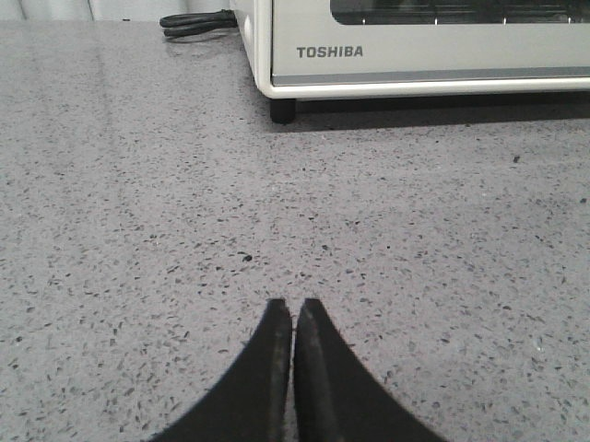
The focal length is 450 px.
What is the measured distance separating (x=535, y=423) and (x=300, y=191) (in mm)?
140

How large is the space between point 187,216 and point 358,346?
10.7 centimetres

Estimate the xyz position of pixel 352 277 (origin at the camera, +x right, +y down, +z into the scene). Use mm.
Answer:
(24, 31, 187)

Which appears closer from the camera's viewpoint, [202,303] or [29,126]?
[202,303]

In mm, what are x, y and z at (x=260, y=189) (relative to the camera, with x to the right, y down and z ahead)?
(-19, -7, 243)

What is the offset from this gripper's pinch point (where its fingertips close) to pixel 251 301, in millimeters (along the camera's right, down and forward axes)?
(-17, 6, 64)

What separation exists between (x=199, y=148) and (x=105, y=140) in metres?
0.064

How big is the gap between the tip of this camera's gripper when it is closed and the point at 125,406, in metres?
0.070

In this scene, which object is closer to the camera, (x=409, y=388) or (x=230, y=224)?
(x=409, y=388)

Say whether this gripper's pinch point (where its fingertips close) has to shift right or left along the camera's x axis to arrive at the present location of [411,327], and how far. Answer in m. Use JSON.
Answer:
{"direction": "right", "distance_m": 0.044}

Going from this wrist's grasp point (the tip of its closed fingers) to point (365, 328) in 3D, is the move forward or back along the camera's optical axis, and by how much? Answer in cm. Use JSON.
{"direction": "forward", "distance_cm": 5.1}

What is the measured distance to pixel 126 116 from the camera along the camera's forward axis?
0.318 m

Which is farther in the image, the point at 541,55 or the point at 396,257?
the point at 541,55

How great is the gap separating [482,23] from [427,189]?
4.45 inches

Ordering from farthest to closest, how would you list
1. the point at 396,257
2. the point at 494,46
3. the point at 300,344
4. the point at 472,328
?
the point at 494,46 > the point at 396,257 > the point at 472,328 > the point at 300,344

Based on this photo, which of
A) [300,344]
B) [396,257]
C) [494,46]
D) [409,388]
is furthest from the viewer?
[494,46]

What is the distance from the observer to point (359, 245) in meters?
0.203

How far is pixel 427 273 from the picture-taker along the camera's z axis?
0.189 metres

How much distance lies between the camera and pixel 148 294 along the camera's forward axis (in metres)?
0.183

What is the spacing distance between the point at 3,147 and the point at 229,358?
210mm

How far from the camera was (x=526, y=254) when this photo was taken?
0.650 ft

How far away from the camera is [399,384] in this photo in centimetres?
15.0

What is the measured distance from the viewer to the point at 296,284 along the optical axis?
0.616 feet

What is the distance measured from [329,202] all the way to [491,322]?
9.3 centimetres

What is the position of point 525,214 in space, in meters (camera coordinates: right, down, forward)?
(0.111, 0.005, 0.221)

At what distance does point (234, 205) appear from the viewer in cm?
23.2

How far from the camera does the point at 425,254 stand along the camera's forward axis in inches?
7.80
